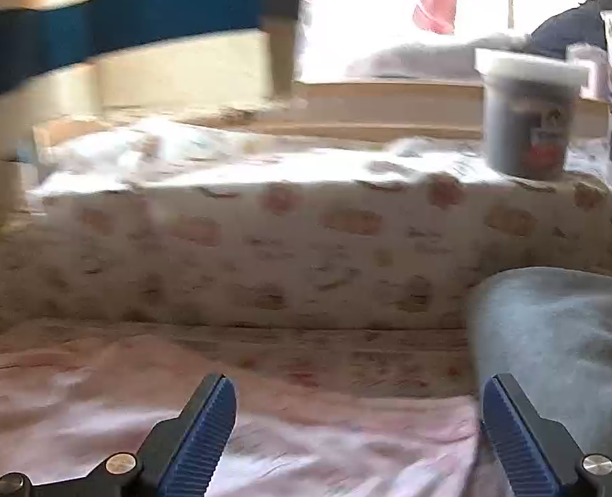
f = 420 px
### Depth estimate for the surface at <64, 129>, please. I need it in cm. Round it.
47 cm

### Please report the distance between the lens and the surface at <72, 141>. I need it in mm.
453 mm

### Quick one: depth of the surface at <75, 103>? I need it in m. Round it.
0.34 m

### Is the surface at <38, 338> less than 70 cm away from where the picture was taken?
Yes

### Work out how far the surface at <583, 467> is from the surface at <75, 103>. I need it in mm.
425 mm

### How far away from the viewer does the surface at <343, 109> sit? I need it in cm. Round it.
45 cm

